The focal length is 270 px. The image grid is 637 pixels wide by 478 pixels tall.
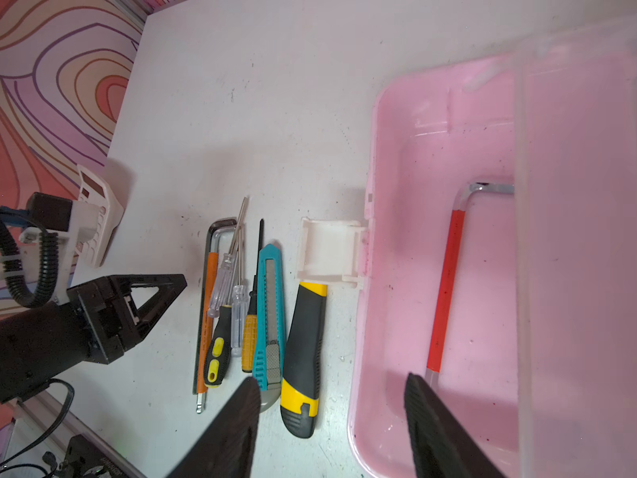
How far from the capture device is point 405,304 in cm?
24.3

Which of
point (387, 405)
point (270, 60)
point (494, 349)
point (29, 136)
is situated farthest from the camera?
point (29, 136)

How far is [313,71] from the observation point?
347 millimetres

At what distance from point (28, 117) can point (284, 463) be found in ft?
2.201

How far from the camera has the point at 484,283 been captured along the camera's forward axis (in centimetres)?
21.7

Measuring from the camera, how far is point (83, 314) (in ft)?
0.770

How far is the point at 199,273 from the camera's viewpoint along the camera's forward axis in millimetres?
371

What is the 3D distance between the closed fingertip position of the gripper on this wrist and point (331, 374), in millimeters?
188

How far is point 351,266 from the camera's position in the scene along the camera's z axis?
207 mm

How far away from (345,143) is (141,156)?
391 millimetres

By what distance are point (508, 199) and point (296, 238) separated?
0.690ft

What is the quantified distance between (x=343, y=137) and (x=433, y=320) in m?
0.206

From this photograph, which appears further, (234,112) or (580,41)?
(234,112)

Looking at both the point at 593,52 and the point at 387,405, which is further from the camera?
the point at 387,405

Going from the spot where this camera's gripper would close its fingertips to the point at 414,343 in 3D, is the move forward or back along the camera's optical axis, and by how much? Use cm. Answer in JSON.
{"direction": "forward", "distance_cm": 14.0}

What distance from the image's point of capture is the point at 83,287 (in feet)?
0.749

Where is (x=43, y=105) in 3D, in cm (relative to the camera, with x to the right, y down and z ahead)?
(-50.0, -22.9, 50.5)

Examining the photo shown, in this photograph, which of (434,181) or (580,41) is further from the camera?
(434,181)

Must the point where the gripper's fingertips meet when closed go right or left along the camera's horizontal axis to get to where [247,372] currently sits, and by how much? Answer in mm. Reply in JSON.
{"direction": "left", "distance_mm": 77}

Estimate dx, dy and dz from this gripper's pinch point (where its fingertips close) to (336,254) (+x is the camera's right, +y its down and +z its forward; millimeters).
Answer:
(12, -38, 121)

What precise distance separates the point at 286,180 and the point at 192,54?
1.090 ft

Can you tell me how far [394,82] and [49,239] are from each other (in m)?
0.288

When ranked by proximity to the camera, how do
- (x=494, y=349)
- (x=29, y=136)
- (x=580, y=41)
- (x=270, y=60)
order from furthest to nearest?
(x=29, y=136) > (x=270, y=60) > (x=494, y=349) > (x=580, y=41)

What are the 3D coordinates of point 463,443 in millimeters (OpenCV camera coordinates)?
(34, 45, 62)

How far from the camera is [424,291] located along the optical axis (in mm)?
238

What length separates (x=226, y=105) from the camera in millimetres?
412

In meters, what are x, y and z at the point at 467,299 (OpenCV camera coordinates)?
(0.126, 0.048, 0.221)
